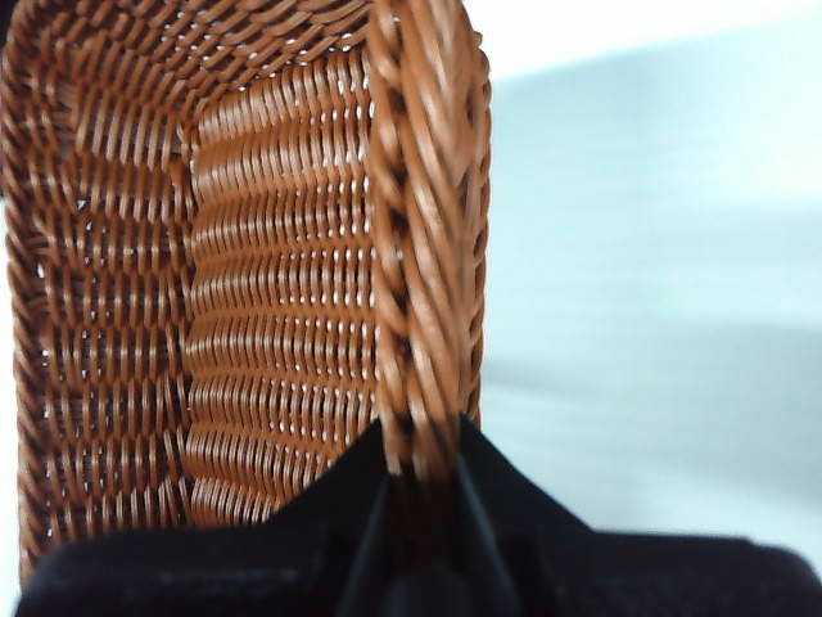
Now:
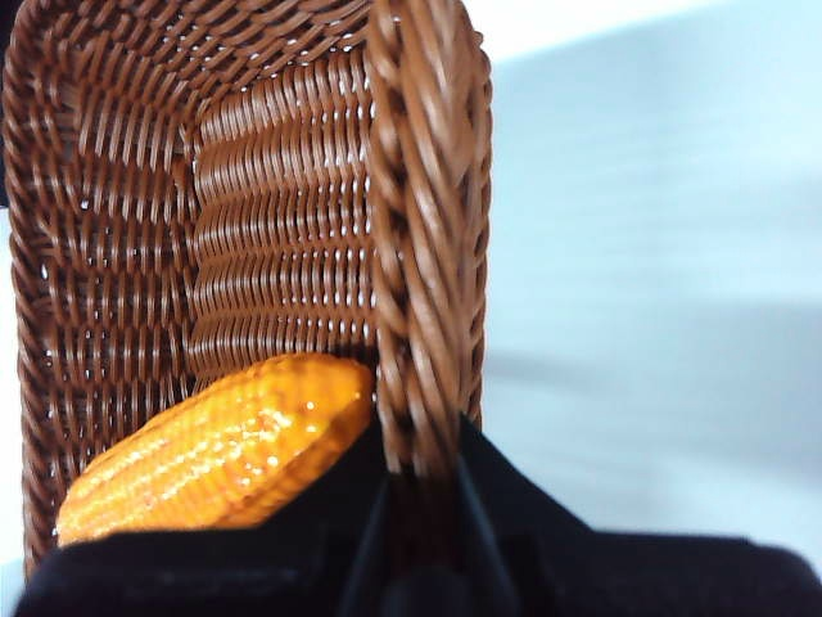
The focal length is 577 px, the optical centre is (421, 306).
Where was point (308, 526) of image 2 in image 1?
on the gripper
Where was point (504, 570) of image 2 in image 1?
on the gripper
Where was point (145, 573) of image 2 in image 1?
on the gripper
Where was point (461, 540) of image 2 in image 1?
on the gripper
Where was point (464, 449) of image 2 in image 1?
on the gripper
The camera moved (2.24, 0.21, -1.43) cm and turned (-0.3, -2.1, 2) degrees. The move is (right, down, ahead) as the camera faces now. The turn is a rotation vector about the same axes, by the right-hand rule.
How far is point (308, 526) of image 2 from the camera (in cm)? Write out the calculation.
Same point in image 1: it moves with the camera, so can't triangulate
Depth ≈ 8.0 cm
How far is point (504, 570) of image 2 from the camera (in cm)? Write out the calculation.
Same point in image 1: it moves with the camera, so can't triangulate
Depth ≈ 6.5 cm
